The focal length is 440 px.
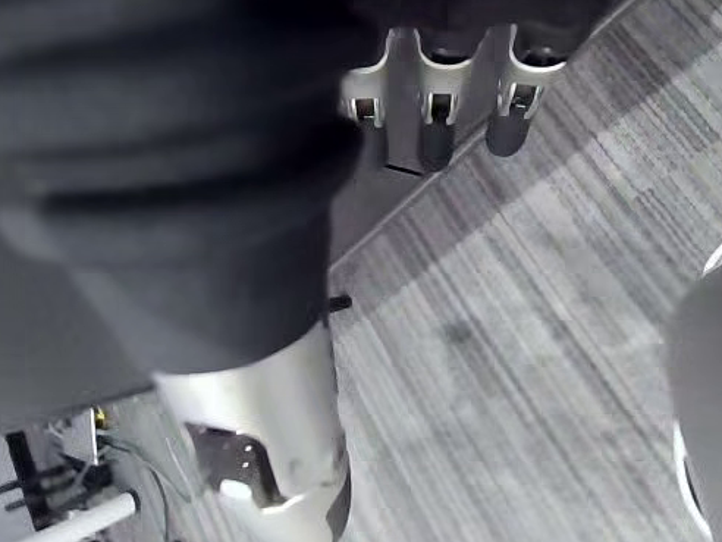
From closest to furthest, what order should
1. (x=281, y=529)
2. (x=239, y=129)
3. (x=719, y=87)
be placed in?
(x=239, y=129)
(x=281, y=529)
(x=719, y=87)

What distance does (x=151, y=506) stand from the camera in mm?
1141

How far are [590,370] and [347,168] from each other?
0.611m

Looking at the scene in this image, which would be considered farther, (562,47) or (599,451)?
(599,451)

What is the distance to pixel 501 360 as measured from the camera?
630mm

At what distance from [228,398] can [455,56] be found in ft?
0.281

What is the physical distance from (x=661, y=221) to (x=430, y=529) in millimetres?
573

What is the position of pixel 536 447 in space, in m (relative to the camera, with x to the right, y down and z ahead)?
(0.247, 0.248, 0.606)

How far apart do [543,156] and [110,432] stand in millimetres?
1275

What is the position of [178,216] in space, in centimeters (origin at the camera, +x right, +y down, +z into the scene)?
(-1.9, -0.6, 4.6)

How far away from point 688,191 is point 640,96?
131 millimetres

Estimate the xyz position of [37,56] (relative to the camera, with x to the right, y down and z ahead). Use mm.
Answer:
(-25, -17, 35)

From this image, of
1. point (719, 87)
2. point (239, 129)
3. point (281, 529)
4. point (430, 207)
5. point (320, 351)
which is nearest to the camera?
point (239, 129)

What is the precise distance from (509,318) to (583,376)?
12.1cm

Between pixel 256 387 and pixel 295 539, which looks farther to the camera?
pixel 295 539

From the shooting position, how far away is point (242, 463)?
7.7cm

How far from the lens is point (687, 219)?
1.626ft

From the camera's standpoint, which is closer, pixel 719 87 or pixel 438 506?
pixel 719 87

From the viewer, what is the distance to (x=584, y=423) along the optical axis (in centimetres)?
57.0

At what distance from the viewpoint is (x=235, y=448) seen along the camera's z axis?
0.080 metres

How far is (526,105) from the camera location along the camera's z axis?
0.124 m

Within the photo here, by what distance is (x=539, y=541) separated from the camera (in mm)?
607

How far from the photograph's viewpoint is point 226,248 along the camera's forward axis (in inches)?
1.94
